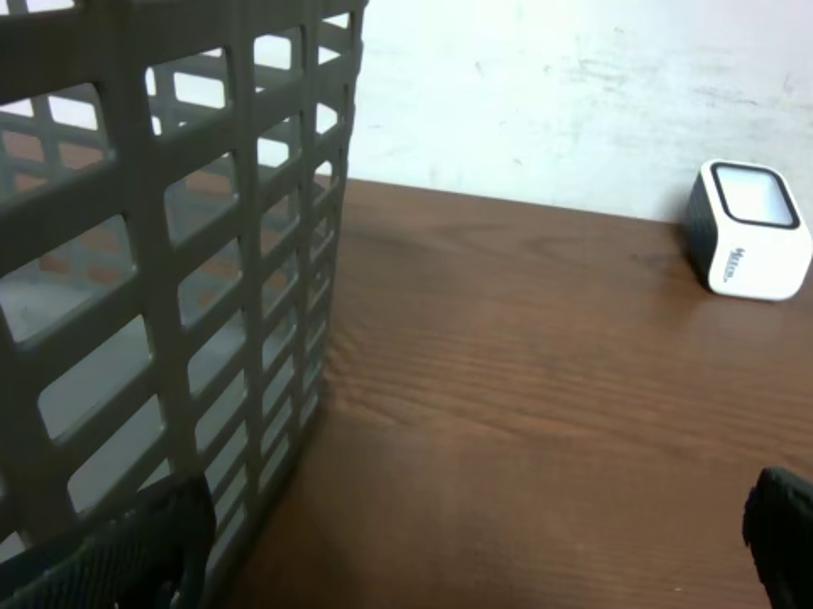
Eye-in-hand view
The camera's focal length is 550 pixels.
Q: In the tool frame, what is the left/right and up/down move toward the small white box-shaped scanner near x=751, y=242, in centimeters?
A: right: 23.3, down: 8.5
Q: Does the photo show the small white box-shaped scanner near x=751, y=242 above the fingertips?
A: yes
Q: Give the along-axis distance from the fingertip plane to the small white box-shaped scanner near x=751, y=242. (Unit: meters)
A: 0.374
